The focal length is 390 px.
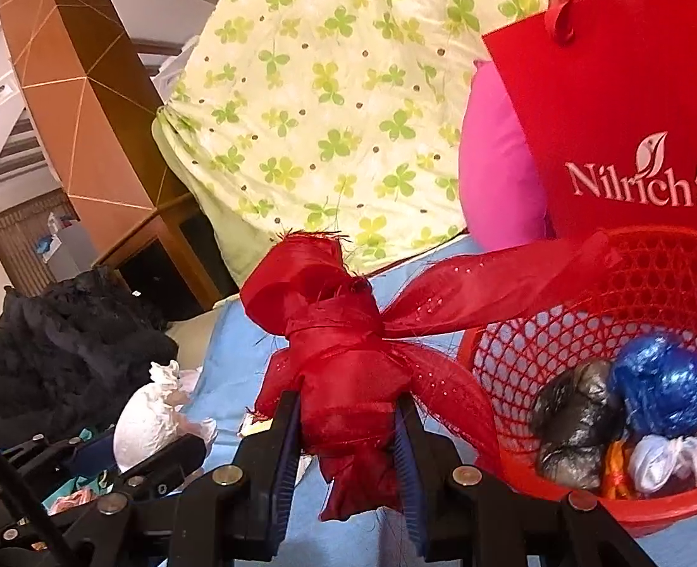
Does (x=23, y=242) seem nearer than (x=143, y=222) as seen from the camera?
No

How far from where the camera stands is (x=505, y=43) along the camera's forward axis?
27.8 centimetres

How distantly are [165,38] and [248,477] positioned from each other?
4460 mm

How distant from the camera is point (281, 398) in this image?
108mm

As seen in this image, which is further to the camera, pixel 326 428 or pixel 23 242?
pixel 23 242

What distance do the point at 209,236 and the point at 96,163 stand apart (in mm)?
517

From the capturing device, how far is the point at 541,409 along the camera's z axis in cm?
27.9

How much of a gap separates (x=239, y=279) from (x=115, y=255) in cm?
48.6

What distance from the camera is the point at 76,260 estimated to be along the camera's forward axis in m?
3.744

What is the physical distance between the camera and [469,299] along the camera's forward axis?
5.16 inches

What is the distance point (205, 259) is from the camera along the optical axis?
129.4 cm

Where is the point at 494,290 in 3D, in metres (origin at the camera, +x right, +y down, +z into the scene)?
(0.051, 0.002, 0.131)

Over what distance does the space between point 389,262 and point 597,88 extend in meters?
0.752

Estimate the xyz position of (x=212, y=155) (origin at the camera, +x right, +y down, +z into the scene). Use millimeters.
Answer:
(-455, -433, 1209)

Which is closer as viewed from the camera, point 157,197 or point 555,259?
point 555,259

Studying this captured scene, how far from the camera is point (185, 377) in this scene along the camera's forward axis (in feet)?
3.073

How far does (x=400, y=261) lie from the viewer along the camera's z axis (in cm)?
95.3
